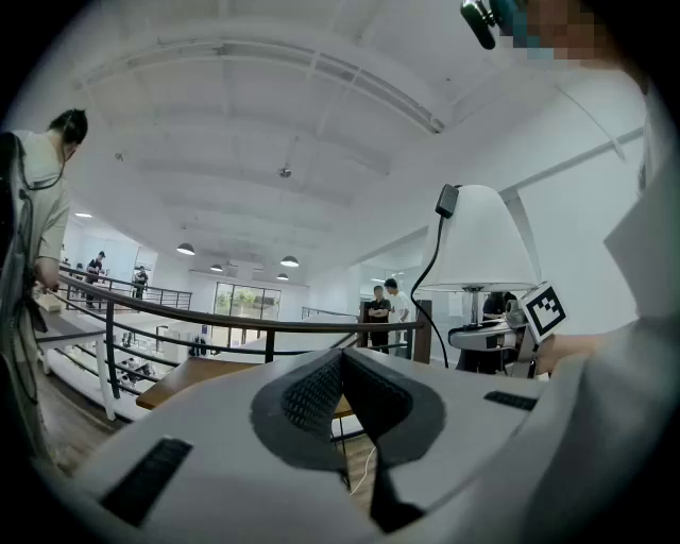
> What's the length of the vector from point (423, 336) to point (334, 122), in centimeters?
~311.1 centimeters.
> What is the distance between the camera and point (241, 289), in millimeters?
~6239 millimeters.
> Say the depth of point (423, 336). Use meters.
~1.697 meters.
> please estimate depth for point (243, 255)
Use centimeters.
~610.8 centimeters.
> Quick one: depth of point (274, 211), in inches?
~156.9 inches.
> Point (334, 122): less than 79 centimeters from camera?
No.
